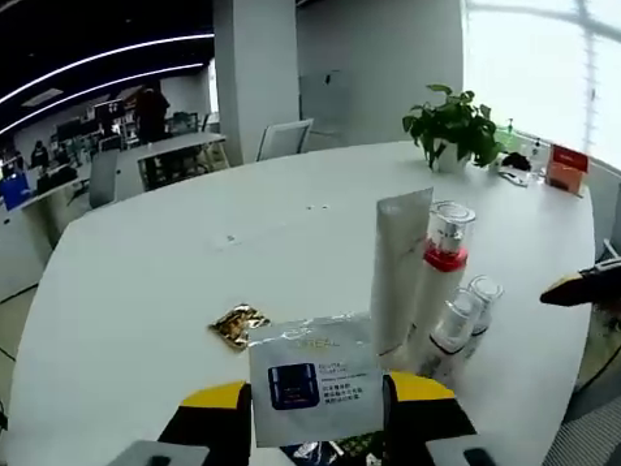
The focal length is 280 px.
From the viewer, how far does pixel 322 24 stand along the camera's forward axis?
290.0 cm

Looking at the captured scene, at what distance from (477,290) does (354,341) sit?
0.432 feet

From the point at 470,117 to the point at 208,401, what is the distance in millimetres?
1049

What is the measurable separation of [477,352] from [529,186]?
0.981 m

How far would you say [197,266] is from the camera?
1.486 feet

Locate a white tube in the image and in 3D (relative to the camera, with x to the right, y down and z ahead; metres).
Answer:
(399, 274), at (0.067, 0.031, 0.200)

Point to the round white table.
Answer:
(192, 254)

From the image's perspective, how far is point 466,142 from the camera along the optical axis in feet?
2.619

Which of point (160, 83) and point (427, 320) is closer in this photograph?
point (427, 320)

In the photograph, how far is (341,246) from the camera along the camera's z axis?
1.608 ft

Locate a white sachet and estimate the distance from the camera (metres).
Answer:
[315,382], 0.105 metres

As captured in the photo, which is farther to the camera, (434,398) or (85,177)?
(85,177)

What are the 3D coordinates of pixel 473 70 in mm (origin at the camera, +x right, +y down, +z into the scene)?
(1436, -1487, 1832)

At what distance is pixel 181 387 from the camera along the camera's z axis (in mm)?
242

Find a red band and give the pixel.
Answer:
(443, 258)

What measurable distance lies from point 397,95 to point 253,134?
5.180 ft

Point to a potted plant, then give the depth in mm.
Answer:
[455,126], 783 mm

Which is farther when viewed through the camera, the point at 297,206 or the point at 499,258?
the point at 297,206

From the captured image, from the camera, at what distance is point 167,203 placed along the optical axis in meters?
0.754

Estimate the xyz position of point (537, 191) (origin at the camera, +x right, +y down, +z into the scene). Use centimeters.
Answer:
(88.7, -18.1, 80.3)

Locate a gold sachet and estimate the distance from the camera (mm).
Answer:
(237, 326), 325 mm

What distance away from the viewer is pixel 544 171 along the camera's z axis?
1102 millimetres

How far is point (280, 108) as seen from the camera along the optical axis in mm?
2851
